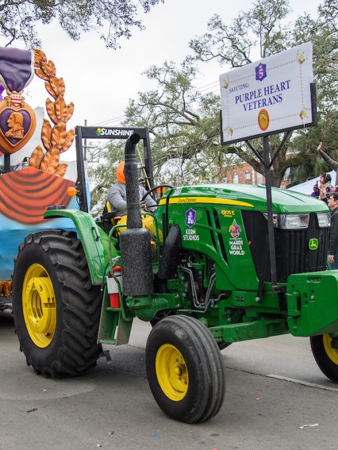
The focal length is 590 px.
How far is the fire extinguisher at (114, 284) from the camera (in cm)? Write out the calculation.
Endpoints: (114, 265), (113, 308)
True span ≈ 37.6 cm
Span in the image = sqrt((114 - 113)^2 + (308 - 265)^2) = 43 px
Depth = focal length * true span / span in the image = 590 * 37.6 / 43 = 515.9 cm
